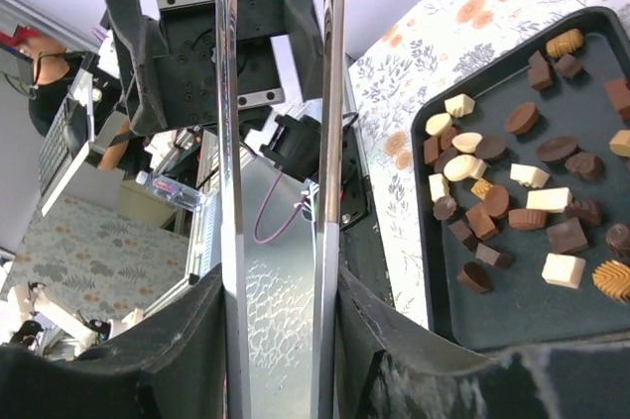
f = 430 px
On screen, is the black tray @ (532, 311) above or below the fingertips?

below

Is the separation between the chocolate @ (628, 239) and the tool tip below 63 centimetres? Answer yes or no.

yes

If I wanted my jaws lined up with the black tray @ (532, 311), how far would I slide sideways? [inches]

9.1 inches right

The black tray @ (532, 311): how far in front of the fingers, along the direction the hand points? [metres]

0.104 metres

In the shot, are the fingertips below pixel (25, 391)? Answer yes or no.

no

